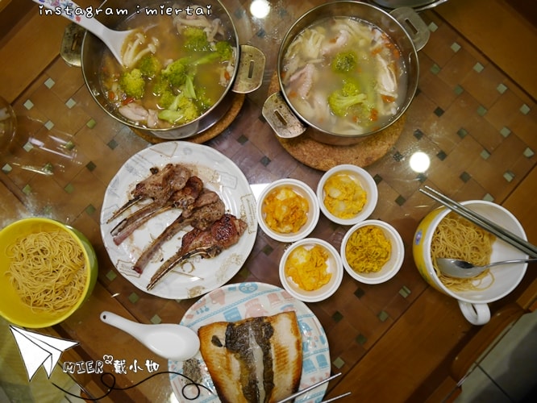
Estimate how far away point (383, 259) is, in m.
0.486
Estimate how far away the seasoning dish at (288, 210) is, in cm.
51.3
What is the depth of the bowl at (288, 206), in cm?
51.3
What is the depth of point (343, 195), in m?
0.494
